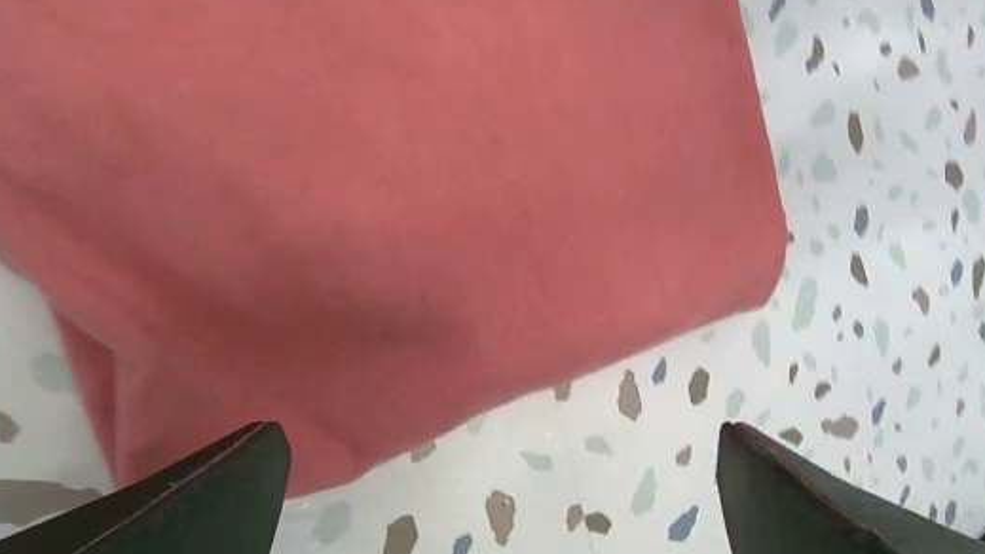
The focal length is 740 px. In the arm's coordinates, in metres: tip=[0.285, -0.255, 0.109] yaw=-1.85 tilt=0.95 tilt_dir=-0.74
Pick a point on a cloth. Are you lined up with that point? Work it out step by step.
Cloth: pixel (352, 148)
Spot straight below the gripper: (366, 395)
Offset right in the picture ≈ -0.009 m
Offset up in the picture ≈ 0.068 m
Picture right, in the arm's axes = (cos(yaw), sin(yaw)) = (cos(-1.85), sin(-1.85)) = (-0.276, -0.961)
Picture up, in the arm's axes = (-sin(yaw), cos(yaw)) = (0.961, -0.276)
Move = offset right × picture right + offset up × picture up = -0.009 × (-0.276, -0.961) + 0.068 × (0.961, -0.276) = (0.068, -0.010) m
Goal = tip + move = (0.285, -0.255) + (0.068, -0.010) = (0.353, -0.265) m
Distance to move = √(0.068² + (-0.010)²) = 0.069 m
Lined up (within 0.02 m)? 0.069 ≥ 0.02, so no
